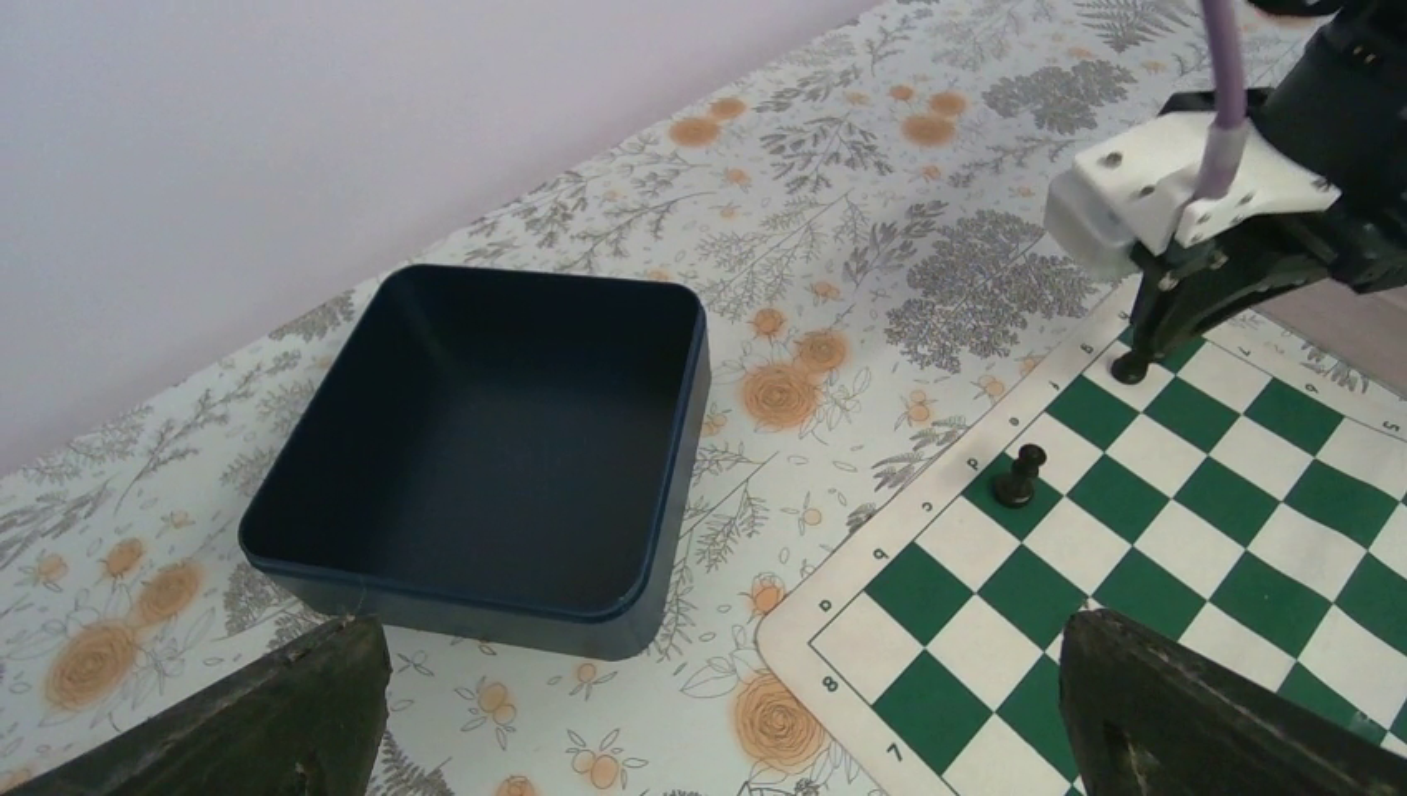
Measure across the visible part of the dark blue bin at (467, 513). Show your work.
Physical size: about 19.4 cm
Edge pixels: (445, 632), (505, 270)
Apparent size = sqrt((505 - 445)^2 + (632 - 270)^2) = 367 px
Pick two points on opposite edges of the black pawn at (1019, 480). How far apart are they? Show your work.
Physical size: about 3.5 cm
Edge pixels: (1000, 503), (1044, 451)
Apparent size = sqrt((1044 - 1000)^2 + (503 - 451)^2) = 68 px
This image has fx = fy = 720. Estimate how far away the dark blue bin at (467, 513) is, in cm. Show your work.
Depth = focal length * physical size / apparent size = 720 * 19.4 / 367 = 38.1 cm
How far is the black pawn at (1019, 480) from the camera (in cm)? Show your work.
Depth = focal length * physical size / apparent size = 720 * 3.5 / 68 = 37.1 cm
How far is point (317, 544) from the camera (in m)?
0.348
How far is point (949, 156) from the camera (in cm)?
53.0
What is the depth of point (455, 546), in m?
0.366
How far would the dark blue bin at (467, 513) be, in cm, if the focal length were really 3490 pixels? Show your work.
Depth = focal length * physical size / apparent size = 3490 * 19.4 / 367 = 184.5 cm
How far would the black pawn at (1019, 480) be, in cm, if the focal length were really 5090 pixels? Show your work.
Depth = focal length * physical size / apparent size = 5090 * 3.5 / 68 = 262.0 cm
